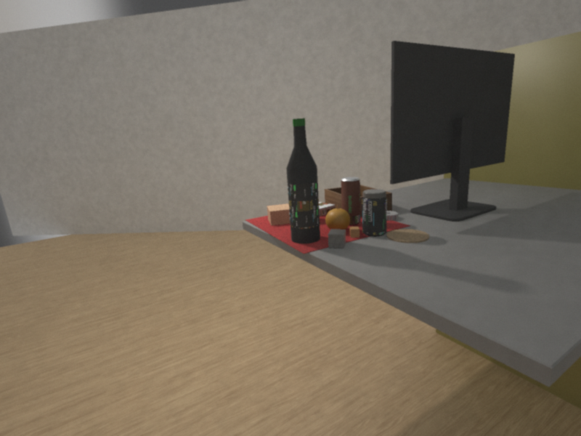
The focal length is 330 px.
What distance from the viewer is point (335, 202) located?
1122 mm

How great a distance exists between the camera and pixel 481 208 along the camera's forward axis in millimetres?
1000

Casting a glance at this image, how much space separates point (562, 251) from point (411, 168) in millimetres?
375

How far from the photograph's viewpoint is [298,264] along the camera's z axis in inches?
115.81

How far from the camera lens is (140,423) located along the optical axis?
1394 millimetres

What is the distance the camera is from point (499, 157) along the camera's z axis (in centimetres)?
111.0

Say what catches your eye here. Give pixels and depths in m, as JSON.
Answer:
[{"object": "bottle", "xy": [303, 189], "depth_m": 0.784}, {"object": "monitor", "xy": [439, 123], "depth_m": 0.916}, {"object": "box", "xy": [278, 214], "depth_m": 0.996}, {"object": "jar", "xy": [374, 213], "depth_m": 0.815}]

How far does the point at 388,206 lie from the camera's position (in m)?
1.055

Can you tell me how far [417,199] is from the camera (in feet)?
3.989

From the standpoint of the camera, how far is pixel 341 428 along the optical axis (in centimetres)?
130.5

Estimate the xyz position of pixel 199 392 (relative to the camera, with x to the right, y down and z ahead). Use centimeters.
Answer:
(-42.8, 81.7, 154.3)

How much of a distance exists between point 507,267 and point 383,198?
0.301 m

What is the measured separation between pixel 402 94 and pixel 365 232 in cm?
35.8

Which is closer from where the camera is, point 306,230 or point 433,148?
point 306,230

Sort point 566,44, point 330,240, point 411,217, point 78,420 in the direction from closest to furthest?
point 330,240, point 411,217, point 566,44, point 78,420

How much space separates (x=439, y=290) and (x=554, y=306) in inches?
6.13

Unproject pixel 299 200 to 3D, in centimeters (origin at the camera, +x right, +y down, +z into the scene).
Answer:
(2.2, -4.3, 79.3)
